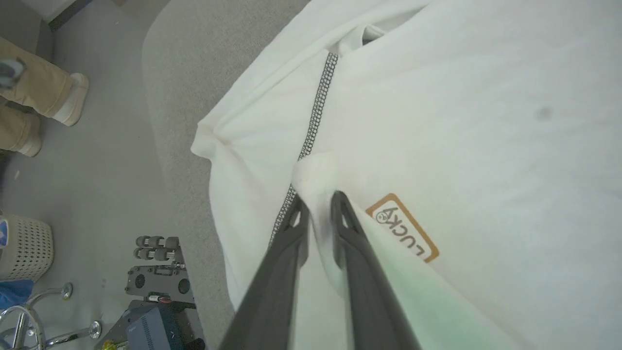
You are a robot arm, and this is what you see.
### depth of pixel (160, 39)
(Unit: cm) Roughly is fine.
25

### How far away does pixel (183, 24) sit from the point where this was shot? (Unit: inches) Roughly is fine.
10

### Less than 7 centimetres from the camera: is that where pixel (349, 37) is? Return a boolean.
false

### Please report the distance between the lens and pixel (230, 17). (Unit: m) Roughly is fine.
0.22

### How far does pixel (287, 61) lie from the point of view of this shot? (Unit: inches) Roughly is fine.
7

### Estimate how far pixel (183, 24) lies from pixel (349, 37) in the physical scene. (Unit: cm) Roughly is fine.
18

